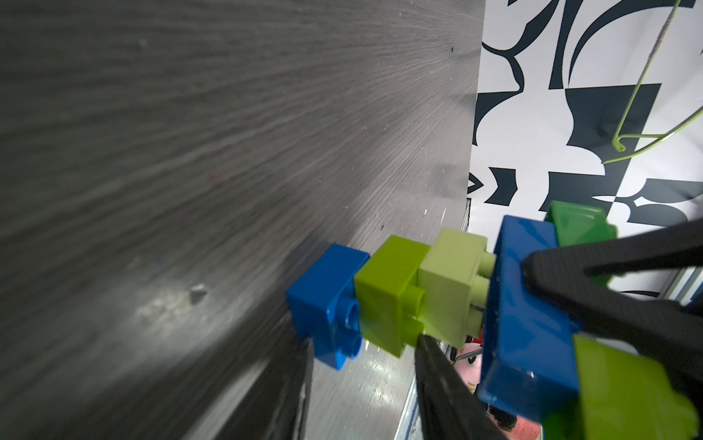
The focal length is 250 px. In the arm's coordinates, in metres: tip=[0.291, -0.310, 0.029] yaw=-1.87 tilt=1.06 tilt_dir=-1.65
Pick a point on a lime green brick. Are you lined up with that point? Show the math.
Lime green brick: at (389, 294)
Going straight down, the gripper lands at: (355, 352)
Offset right in the picture ≈ -0.003 m
Offset up in the picture ≈ 0.031 m
Picture right, in the arm's axes = (cos(yaw), sin(yaw)) = (cos(-1.87), sin(-1.87)) = (-0.295, -0.956)
Picture up, in the arm's axes = (-sin(yaw), cos(yaw)) = (0.956, -0.295)
Move = offset right × picture right + offset up × picture up = -0.003 × (-0.295, -0.956) + 0.031 × (0.956, -0.295) = (0.031, -0.006) m
Goal = tip + move = (0.291, -0.310) + (0.031, -0.006) = (0.322, -0.316) m
Distance to move = √(0.031² + (-0.006)²) = 0.032 m
Lined up (within 0.02 m)? 0.032 ≥ 0.02, so no
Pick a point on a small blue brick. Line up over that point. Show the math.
Small blue brick: at (323, 303)
Going straight down, the gripper lands at: (355, 352)
Offset right in the picture ≈ -0.015 m
Offset up in the picture ≈ 0.030 m
Picture right, in the arm's axes = (cos(yaw), sin(yaw)) = (cos(-1.87), sin(-1.87)) = (-0.295, -0.956)
Picture up, in the arm's axes = (-sin(yaw), cos(yaw)) = (0.956, -0.295)
Move = offset right × picture right + offset up × picture up = -0.015 × (-0.295, -0.956) + 0.030 × (0.956, -0.295) = (0.033, 0.005) m
Goal = tip + move = (0.291, -0.310) + (0.033, 0.005) = (0.324, -0.305) m
Distance to move = √(0.033² + 0.005²) = 0.033 m
Lined up already (within 0.02 m)? 0.033 ≥ 0.02, so no
